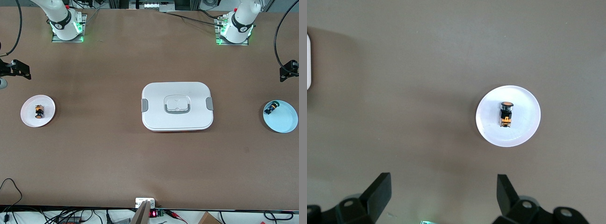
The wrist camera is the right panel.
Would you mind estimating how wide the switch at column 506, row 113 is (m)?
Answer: The span of the switch at column 506, row 113 from edge to edge is 0.031 m.
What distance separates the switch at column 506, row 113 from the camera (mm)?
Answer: The distance between the lens and the switch at column 506, row 113 is 498 mm.
